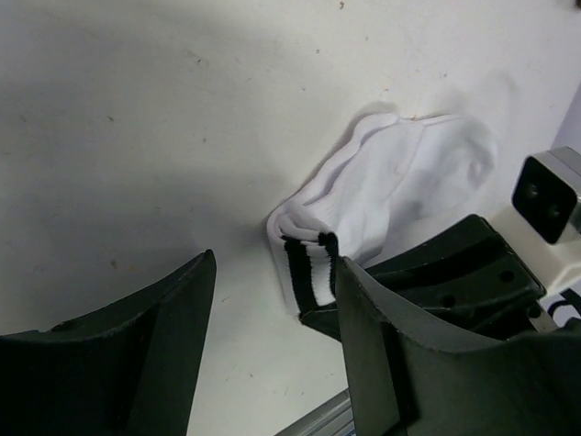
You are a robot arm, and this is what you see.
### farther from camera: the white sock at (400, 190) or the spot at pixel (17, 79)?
the white sock at (400, 190)

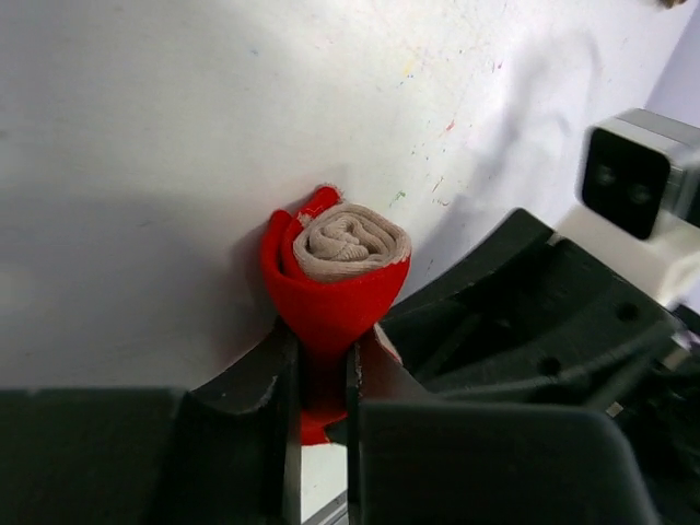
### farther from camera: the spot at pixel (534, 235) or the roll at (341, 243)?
the spot at pixel (534, 235)

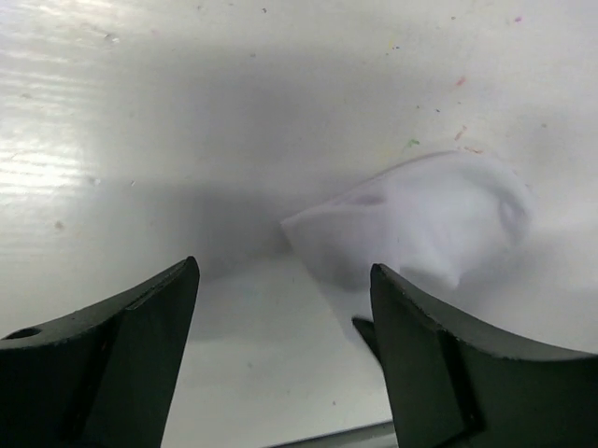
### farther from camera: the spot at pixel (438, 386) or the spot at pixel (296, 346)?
the spot at pixel (296, 346)

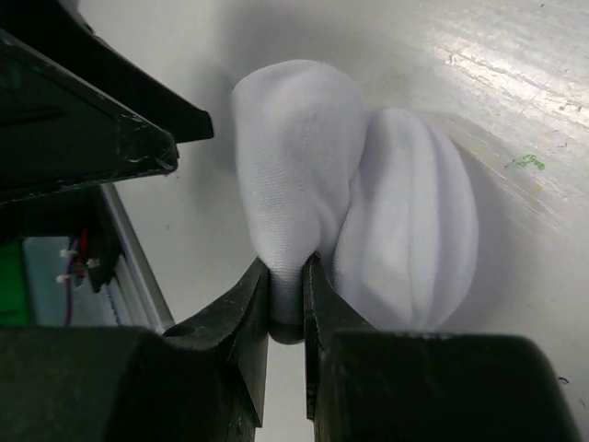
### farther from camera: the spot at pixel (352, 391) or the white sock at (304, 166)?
the white sock at (304, 166)

